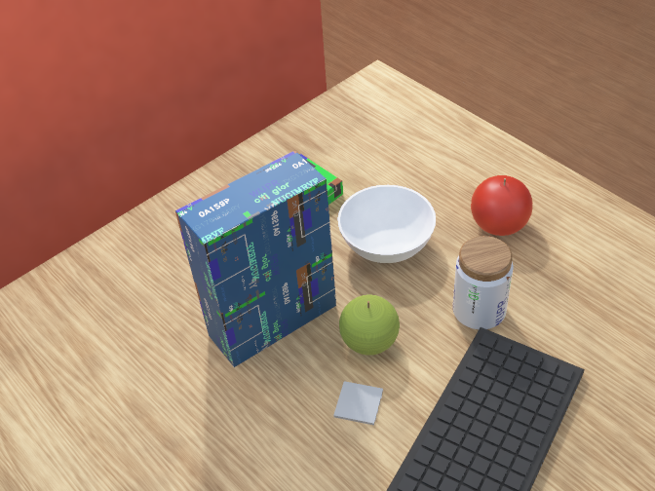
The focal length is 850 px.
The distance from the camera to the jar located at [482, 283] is 95.9cm.
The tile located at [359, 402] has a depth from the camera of 96.1cm.
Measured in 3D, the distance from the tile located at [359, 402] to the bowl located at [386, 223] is 28.3cm.
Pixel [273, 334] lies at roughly 101.7cm from the camera.
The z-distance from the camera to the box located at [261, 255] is 91.5cm.
